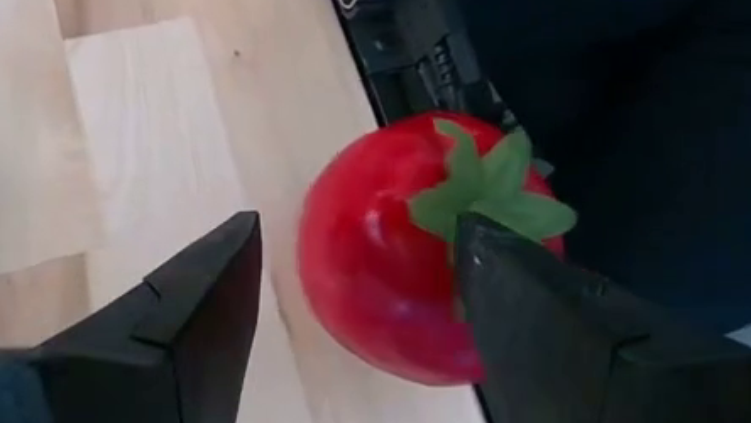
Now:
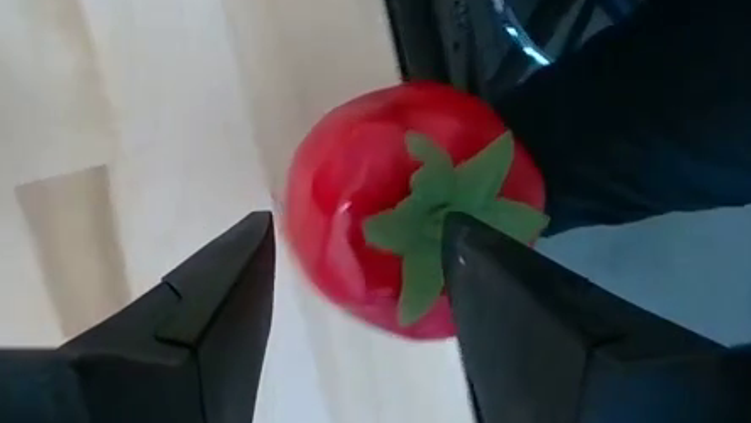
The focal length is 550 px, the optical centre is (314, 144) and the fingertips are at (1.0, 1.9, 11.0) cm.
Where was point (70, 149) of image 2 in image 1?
[46, 236]
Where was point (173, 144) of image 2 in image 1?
[161, 227]
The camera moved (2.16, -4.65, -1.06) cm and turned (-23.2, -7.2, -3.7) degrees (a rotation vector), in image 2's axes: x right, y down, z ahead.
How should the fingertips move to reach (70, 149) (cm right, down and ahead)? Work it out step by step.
In image 1: (46, 236)
Lens distortion: small
With the camera's turn undone = (46, 236) rotated by (23.2, 7.2, 3.7) degrees = (125, -4)
Disparity in y = -4 - 149 = -153 px
Pixels from centre = -4 - 144 = -148 px
Depth = (focal length · move down - pixels from centre · move ahead) / disparity = (550 · (-4.65) - (-148) · (-1.06)) / (-153) = (-2557.5 - 156.88) / (-153) = -2714.38 / (-153) = 17.7 cm
Right of the camera = (x - centre x) · depth / focal length = (70 - 314) · 17.7 / 550 = -7.9 cm
Down from the camera = (y - centre y) · depth / focal length = (149 - 144) · 17.7 / 550 = 0.2 cm
From the fingertips = (right, down, depth) - fingertips = (-7.9, 0.2, 17.7) - (1.0, 1.9, 11.0) = (-8.9, -1.7, 6.7) cm
Is that point where the fingertips would close? no
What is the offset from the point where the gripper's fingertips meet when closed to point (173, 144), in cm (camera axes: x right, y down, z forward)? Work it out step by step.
In image 1: (161, 227)
Lens distortion: small
With the camera's turn undone = (161, 227) rotated by (23.2, 7.2, 3.7) degrees = (234, -7)
Disparity in y = -7 - 144 = -151 px
Pixels from centre = -7 - 144 = -151 px
Depth = (focal length · move down - pixels from centre · move ahead) / disparity = (550 · (-4.65) - (-151) · (-1.06)) / (-151) = (-2557.5 - 160.06) / (-151) = -2717.56 / (-151) = 18.0 cm
Right of the camera = (x - centre x) · depth / focal length = (173 - 314) · 18.0 / 550 = -4.6 cm
Down from the camera = (y - centre y) · depth / focal length = (144 - 144) · 18.0 / 550 = 0.0 cm
From the fingertips = (right, down, depth) - fingertips = (-4.6, 0.0, 18.0) - (1.0, 1.9, 11.0) = (-5.6, -1.9, 7.0) cm
Is that point where the fingertips would close? no
